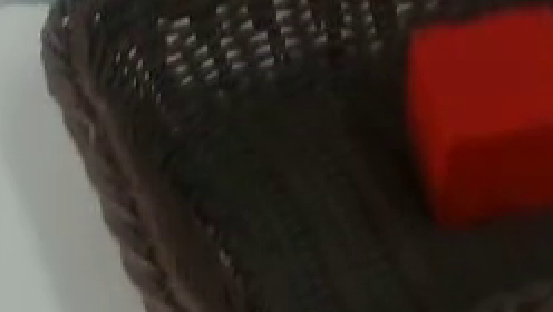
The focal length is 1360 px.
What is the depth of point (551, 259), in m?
0.476
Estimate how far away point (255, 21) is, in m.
0.505
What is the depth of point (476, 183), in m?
0.463
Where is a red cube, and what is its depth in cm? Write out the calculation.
Location: (498, 103)
Edges: (477, 17), (521, 211)
Size in the image = √((521 − 477)² + (211 − 17)²) = 199 px
Physical size ≈ 6.8 cm
Depth = focal length × physical size ÷ size in the image = 1360 × 6.8 ÷ 199 = 46.5 cm
